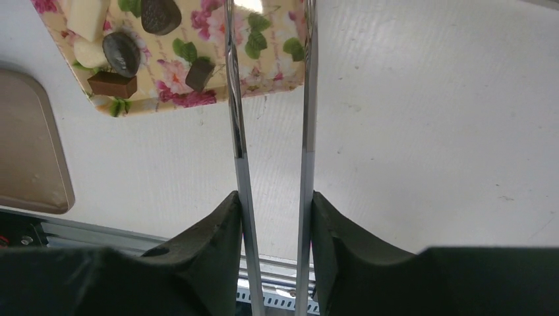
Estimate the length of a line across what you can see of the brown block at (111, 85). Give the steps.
True size ≈ 2.1 cm
Endpoints: (110, 96), (113, 73)
Size in the image = √((113 - 110)² + (96 - 73)²) = 23 px
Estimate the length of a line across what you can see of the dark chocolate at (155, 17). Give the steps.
True size ≈ 3.0 cm
Endpoints: (141, 17), (181, 17)
Size in the image = 181 - 141 = 40 px
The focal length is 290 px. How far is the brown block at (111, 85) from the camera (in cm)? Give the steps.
Distance = focal length · true size / size in the image = 290 · 2.1 / 23 = 26.5 cm
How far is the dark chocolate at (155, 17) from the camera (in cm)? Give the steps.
Distance = focal length · true size / size in the image = 290 · 3.0 / 40 = 21.8 cm
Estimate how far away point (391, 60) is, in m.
0.24
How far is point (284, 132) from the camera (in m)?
0.29
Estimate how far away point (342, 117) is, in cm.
27.7
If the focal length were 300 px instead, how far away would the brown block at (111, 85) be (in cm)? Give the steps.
Distance = focal length · true size / size in the image = 300 · 2.1 / 23 = 27.4 cm
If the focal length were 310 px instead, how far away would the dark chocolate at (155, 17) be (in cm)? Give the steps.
Distance = focal length · true size / size in the image = 310 · 3.0 / 40 = 23.2 cm
